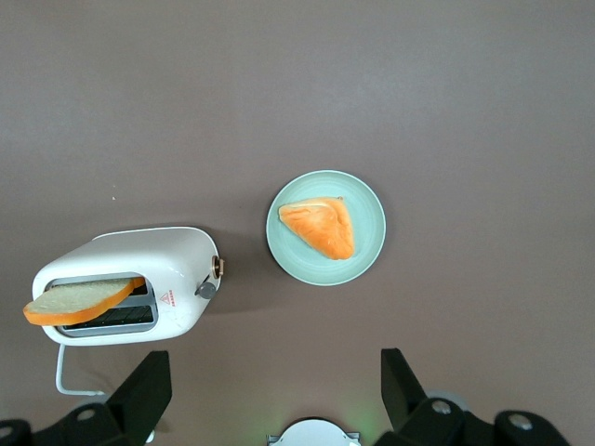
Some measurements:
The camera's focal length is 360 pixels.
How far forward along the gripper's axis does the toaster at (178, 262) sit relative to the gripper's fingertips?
33 cm.

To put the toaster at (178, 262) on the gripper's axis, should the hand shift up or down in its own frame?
Down.

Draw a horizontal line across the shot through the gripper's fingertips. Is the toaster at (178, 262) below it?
No.

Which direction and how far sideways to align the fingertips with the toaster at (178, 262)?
Left by 16 cm.

